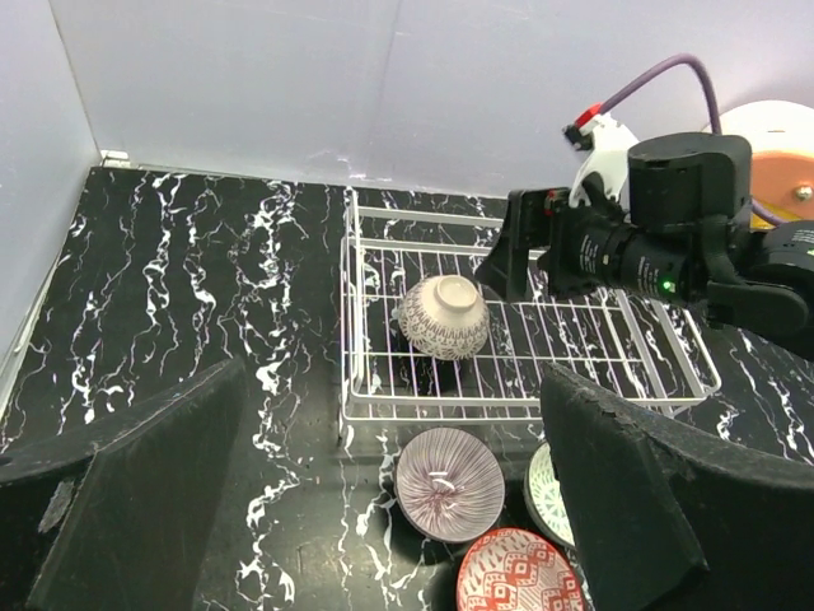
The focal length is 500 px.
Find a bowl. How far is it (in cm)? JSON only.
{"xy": [450, 489], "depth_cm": 52.7}
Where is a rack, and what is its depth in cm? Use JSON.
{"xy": [637, 346], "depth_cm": 71.7}
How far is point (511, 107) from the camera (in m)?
0.749
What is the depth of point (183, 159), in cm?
75.6
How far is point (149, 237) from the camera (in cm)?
65.8
